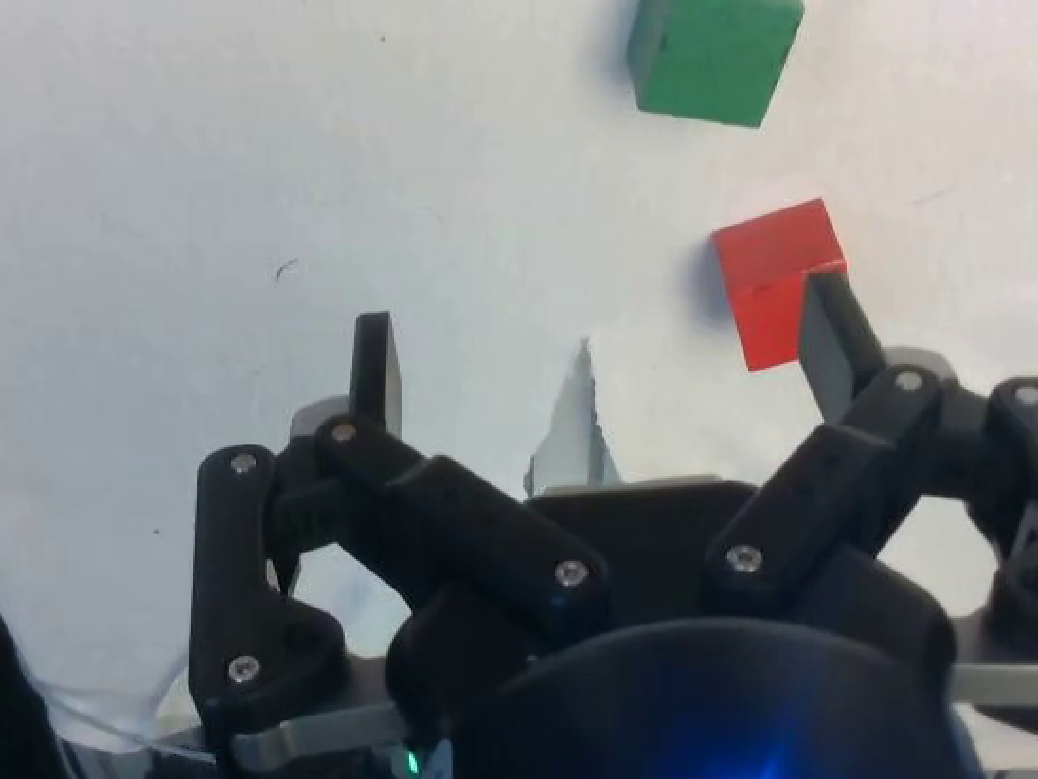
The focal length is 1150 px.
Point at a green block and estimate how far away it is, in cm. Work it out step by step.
Location: (707, 57)
Opposite edges: (627, 63), (783, 63)
Apparent span = 783 - 627 = 156 px
Real span: about 6.2 cm
Depth = focal length * real span / apparent span = 1150 * 6.2 / 156 = 45.7 cm
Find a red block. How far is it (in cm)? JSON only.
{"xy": [769, 254], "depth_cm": 51.0}
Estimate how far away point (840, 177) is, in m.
0.52
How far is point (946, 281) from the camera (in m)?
0.56
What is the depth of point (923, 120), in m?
0.50
